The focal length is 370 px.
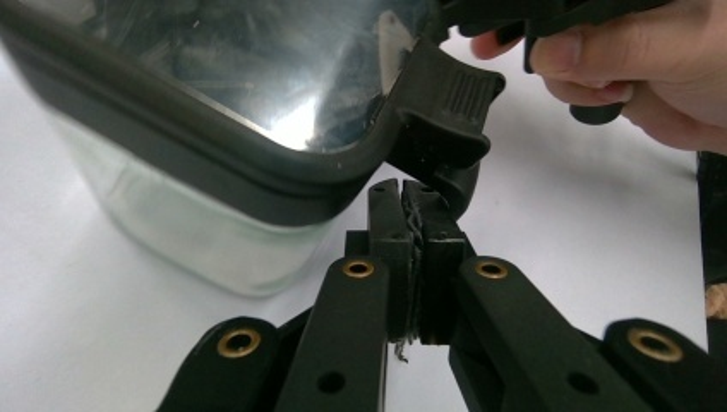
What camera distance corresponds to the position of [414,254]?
83 millimetres

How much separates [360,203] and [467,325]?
0.310ft

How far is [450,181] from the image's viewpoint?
0.102 metres

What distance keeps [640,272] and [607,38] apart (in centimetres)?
14.3

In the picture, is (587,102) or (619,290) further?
(619,290)

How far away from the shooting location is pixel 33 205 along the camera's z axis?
11.9cm

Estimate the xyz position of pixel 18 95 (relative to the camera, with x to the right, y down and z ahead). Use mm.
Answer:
(-124, -40, 132)

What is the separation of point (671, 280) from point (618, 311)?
2.12 inches

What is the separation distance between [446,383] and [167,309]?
0.335 ft

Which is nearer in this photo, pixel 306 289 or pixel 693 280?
pixel 306 289

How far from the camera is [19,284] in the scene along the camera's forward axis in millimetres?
109

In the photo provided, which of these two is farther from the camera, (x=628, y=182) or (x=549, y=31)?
(x=628, y=182)

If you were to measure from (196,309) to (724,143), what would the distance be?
224mm

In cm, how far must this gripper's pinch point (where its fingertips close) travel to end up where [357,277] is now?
4.3

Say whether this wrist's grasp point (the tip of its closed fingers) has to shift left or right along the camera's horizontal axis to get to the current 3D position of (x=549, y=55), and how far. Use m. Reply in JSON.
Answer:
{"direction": "right", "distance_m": 0.056}

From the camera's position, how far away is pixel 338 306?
6.3cm

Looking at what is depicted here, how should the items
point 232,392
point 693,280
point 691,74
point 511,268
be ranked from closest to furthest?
point 232,392
point 511,268
point 691,74
point 693,280

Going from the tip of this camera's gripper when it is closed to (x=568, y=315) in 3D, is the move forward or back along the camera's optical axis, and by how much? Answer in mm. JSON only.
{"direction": "forward", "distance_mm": 62}

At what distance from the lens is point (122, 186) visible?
0.430 ft

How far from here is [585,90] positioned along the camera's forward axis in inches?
6.55

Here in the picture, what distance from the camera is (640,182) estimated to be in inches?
9.55

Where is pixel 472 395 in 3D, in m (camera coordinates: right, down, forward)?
(0.020, 0.035, 0.069)

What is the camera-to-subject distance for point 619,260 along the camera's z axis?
202 mm

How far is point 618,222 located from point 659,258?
31 mm

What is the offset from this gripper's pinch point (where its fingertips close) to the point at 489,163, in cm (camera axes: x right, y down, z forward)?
(5.8, -2.5, 8.9)

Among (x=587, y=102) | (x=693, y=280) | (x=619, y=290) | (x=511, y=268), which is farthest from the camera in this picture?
(x=693, y=280)

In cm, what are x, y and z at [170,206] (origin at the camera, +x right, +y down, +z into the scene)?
(-7.0, 0.0, 13.4)
